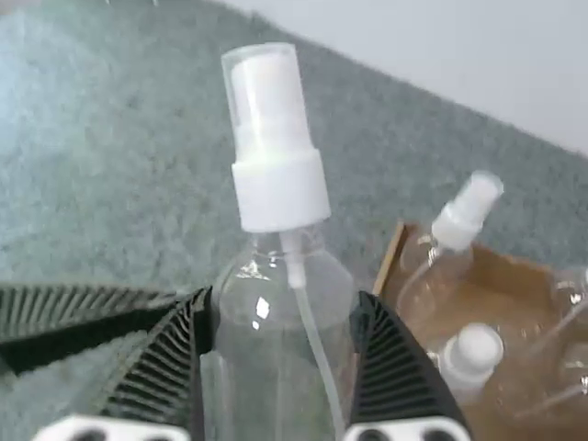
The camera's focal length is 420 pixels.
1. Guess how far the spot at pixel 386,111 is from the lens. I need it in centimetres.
The spot at pixel 386,111 is at a depth of 48.2 cm.
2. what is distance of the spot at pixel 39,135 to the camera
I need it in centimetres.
Measured from the camera, the spot at pixel 39,135 is 45.2 cm away.
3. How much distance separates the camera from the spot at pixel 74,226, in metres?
The spot at pixel 74,226 lies at roughly 0.388 m from the camera.
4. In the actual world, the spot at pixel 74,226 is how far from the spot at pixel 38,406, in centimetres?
In the real scene, the spot at pixel 74,226 and the spot at pixel 38,406 are separated by 15.4 cm, point to point.
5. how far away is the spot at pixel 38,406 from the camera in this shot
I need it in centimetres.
Looking through the camera, the spot at pixel 38,406 is about 30.9 cm away.
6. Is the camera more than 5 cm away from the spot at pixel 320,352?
Yes.
